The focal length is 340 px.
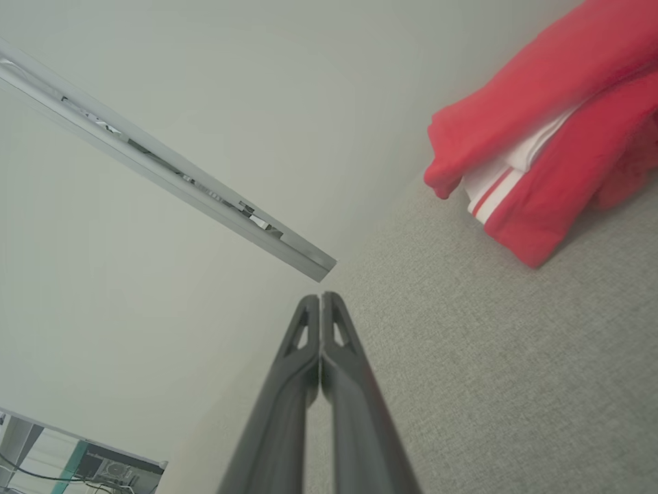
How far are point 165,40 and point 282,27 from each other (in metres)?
0.169

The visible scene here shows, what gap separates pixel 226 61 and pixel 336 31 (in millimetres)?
165

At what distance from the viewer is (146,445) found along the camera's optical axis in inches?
38.86

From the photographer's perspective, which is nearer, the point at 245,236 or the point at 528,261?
the point at 528,261

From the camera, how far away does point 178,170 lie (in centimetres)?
57.1

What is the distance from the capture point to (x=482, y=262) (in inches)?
9.34

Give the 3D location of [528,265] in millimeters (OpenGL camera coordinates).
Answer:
(115, -11, -197)

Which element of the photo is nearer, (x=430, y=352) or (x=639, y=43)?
(x=639, y=43)

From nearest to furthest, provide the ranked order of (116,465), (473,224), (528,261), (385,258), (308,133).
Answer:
(528,261) → (473,224) → (385,258) → (308,133) → (116,465)

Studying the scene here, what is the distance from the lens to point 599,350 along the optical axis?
0.498 feet

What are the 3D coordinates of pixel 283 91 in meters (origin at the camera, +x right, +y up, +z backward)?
(-0.070, 0.239, -0.511)

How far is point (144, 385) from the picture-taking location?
85.2 cm

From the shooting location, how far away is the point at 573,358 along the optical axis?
0.158m

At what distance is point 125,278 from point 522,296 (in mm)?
711

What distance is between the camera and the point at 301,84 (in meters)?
0.507

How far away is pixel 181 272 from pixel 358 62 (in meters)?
0.505

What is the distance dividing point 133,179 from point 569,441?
64.9 centimetres

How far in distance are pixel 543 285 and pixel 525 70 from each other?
139 millimetres

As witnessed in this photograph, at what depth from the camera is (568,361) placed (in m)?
0.159

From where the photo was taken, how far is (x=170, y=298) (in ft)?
2.307

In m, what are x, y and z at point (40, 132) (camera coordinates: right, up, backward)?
(-0.465, 0.184, -0.510)

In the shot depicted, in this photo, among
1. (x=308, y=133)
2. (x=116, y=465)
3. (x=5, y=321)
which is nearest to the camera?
(x=308, y=133)

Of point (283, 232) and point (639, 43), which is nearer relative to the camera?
point (639, 43)
